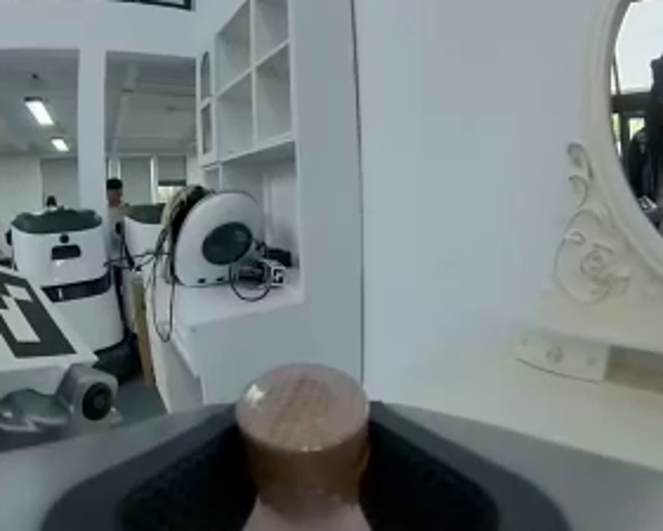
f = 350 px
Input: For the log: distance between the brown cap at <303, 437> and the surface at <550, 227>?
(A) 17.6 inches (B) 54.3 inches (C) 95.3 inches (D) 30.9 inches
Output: (D)
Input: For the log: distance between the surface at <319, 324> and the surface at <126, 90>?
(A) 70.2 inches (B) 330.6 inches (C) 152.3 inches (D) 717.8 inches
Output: (C)
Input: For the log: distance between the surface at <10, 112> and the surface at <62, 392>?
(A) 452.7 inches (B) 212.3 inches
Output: (B)
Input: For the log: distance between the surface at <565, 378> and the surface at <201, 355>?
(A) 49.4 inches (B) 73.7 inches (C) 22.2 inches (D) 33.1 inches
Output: (D)
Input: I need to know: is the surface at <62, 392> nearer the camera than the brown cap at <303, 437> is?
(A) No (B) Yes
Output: (A)
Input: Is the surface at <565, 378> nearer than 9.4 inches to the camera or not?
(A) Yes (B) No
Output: (B)
